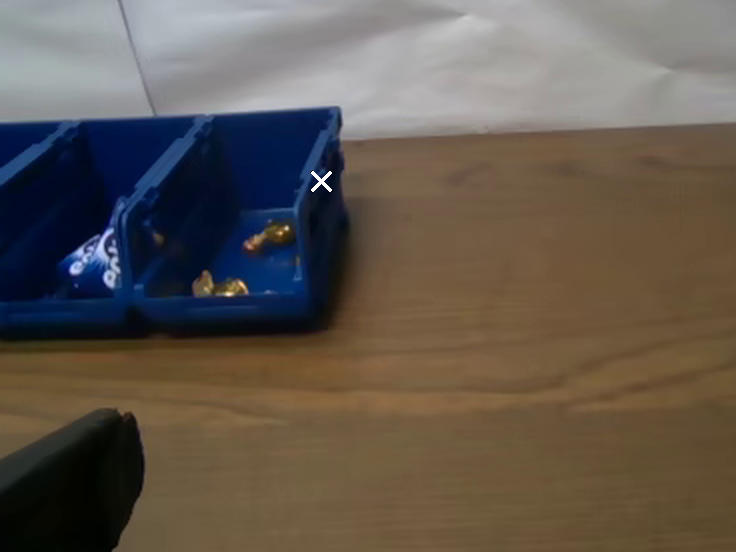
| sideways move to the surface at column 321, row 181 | Left by 0.084 meters |
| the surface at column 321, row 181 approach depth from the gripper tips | 0.282 meters |
